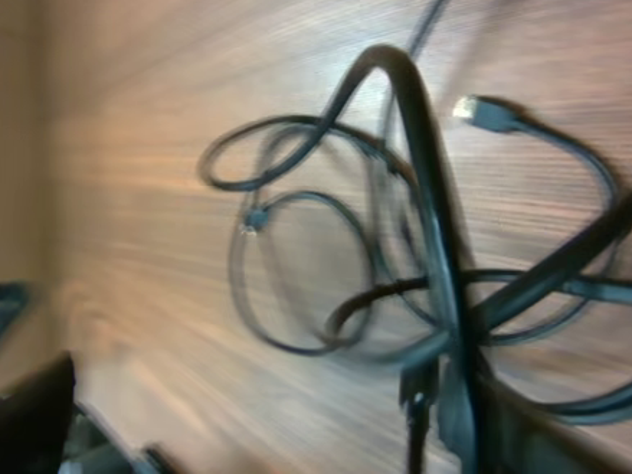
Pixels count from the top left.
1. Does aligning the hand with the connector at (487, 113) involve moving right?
Yes
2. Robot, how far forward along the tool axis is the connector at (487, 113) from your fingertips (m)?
Still 0.164 m.
